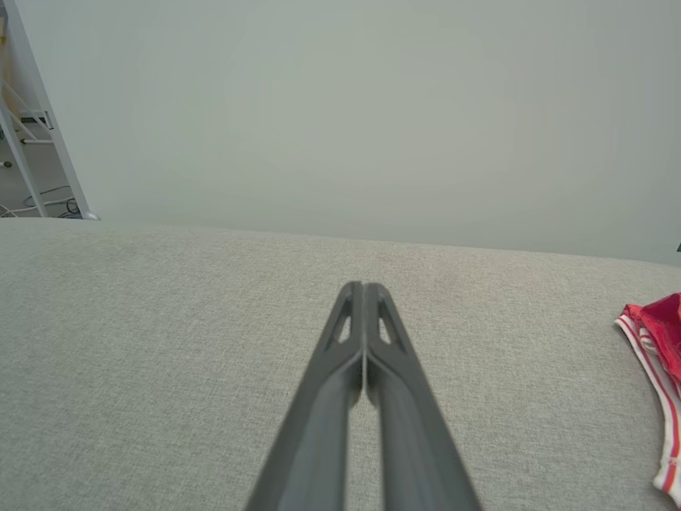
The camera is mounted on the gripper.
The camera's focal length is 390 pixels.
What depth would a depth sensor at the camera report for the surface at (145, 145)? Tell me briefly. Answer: The surface at (145, 145) sits about 72.8 cm away.
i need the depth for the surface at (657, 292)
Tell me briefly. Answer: That's 37.1 cm.
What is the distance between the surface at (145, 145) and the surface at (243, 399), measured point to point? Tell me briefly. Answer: Somewhere around 63.9 cm.
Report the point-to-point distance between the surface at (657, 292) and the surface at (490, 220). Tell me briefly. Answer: That's roughly 30.0 cm.
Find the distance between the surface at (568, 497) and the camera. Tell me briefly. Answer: Depth: 20.0 cm.
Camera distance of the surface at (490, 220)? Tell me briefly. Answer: I'd estimate 64.8 cm.
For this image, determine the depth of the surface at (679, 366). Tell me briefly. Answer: 24.6 cm from the camera.
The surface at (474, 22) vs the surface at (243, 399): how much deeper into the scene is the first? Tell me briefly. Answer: Around 25.3 cm, I think.
